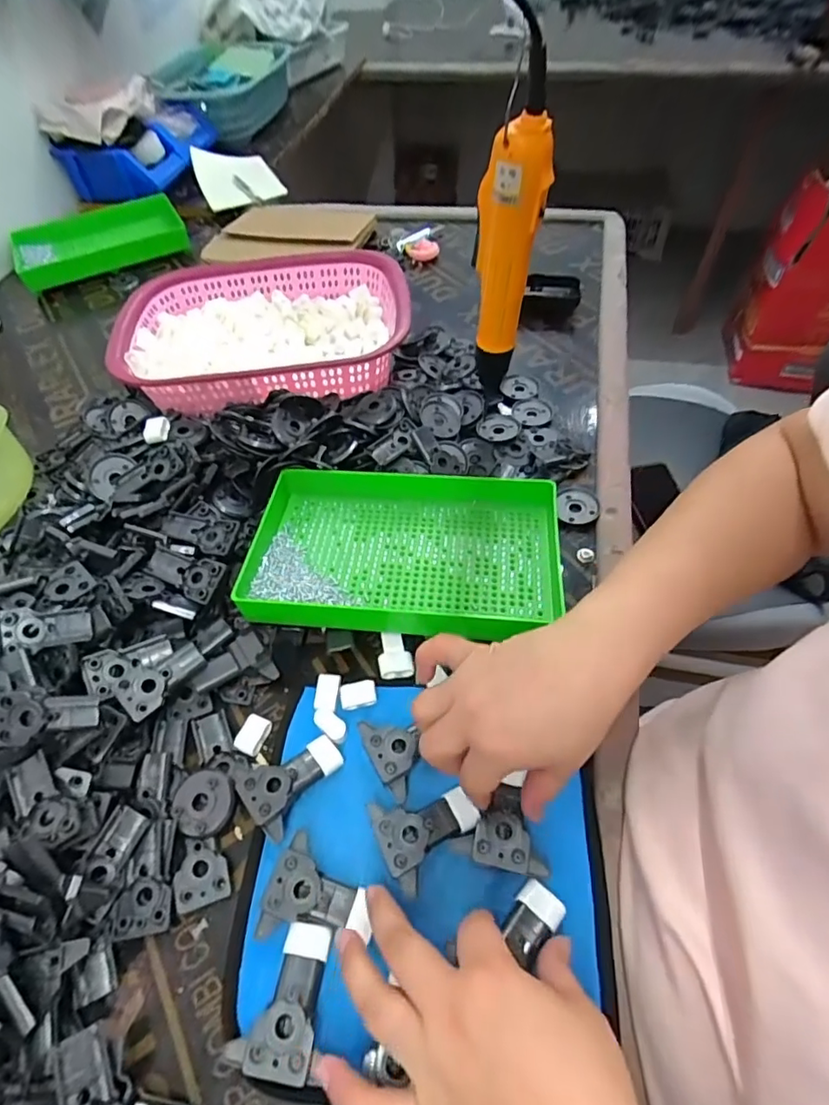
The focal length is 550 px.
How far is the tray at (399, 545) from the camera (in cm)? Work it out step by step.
Endpoints: (239, 570), (563, 587)
Actual size ≈ 26.7 cm
Size in pixels = √((563 − 239)² + (587 − 570)²) = 324 px
Distance = focal length × actual size ÷ size in pixels = 550 × 26.7 ÷ 324 = 45.3 cm
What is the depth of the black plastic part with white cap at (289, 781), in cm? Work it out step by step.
Endpoints: (326, 735), (254, 823)
Actual size ≈ 7.5 cm
Size in pixels = √((326 − 254)² + (823 − 735)²) = 114 px
Distance = focal length × actual size ÷ size in pixels = 550 × 7.5 ÷ 114 = 36.2 cm
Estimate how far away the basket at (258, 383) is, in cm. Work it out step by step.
Endpoints: (105, 352), (410, 321)
Actual size ≈ 34.2 cm
Size in pixels = √((410 − 105)² + (352 − 321)²) = 307 px
Distance = focal length × actual size ÷ size in pixels = 550 × 34.2 ÷ 307 = 61.3 cm
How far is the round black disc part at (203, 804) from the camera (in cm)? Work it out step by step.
Endpoints: (203, 769), (203, 839)
Actual size ≈ 4.7 cm
Size in pixels = 839 − 769 = 70 px
Distance = focal length × actual size ÷ size in pixels = 550 × 4.7 ÷ 70 = 36.9 cm
